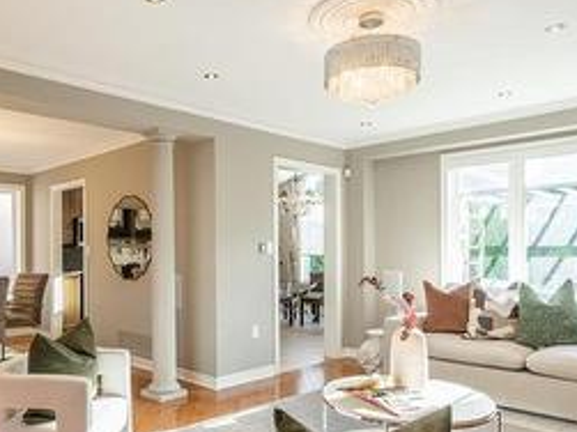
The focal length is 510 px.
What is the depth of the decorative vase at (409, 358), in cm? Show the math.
Endpoints: (410, 329), (409, 389)
Physical size ≈ 31.3 cm
Apparent size = √((410 − 409)² + (389 − 329)²) = 60 px
Distance from the camera = focal length × physical size ÷ apparent size = 510 × 31.3 ÷ 60 = 266.1 cm
